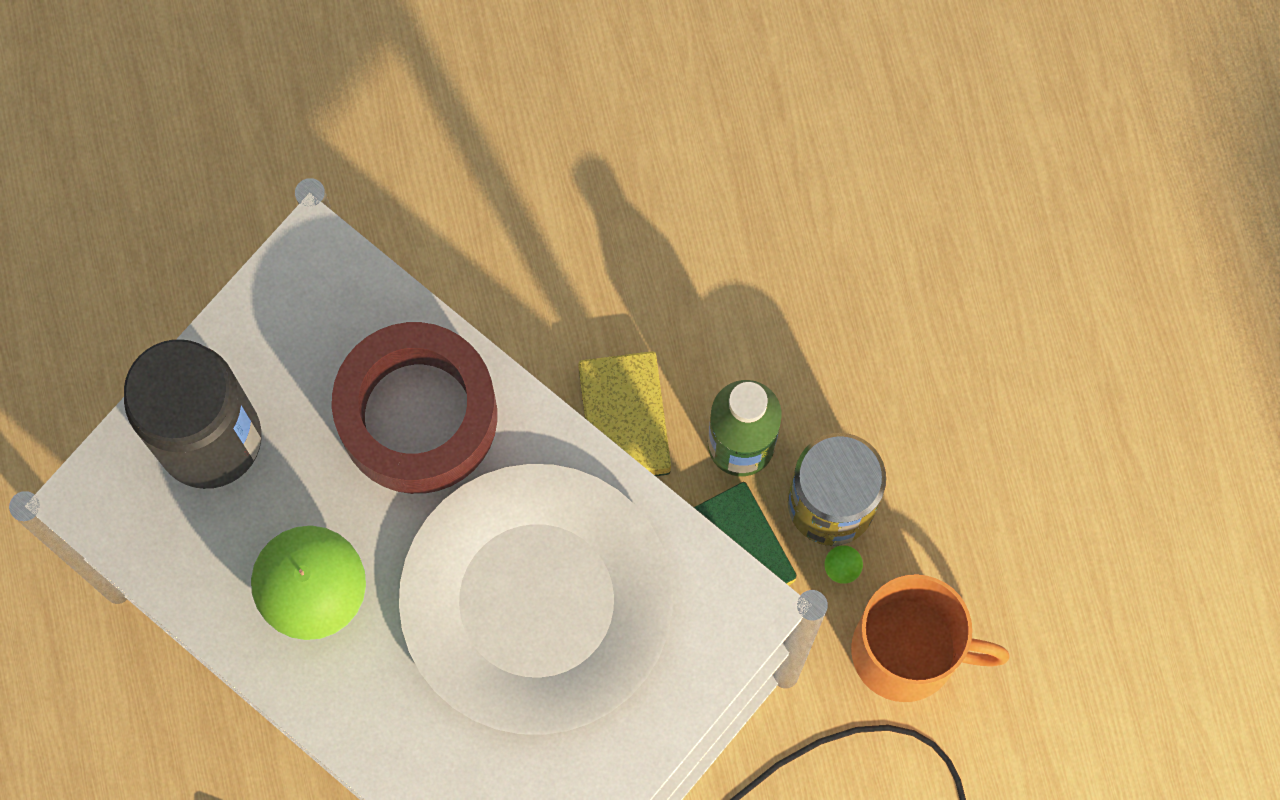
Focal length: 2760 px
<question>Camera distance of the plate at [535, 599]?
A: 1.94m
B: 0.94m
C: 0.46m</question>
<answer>A: 1.94m</answer>
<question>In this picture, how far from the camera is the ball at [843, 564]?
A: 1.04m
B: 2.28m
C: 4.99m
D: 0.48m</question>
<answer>B: 2.28m</answer>
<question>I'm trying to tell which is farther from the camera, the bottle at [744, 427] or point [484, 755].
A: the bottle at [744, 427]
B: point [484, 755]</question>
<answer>A: the bottle at [744, 427]</answer>
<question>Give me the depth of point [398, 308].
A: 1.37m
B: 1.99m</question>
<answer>B: 1.99m</answer>
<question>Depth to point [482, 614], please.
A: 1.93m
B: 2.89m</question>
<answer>A: 1.93m</answer>
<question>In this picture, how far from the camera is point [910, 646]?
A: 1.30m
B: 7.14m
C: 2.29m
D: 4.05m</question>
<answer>C: 2.29m</answer>
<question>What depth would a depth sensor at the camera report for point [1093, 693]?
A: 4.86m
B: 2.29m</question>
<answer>B: 2.29m</answer>
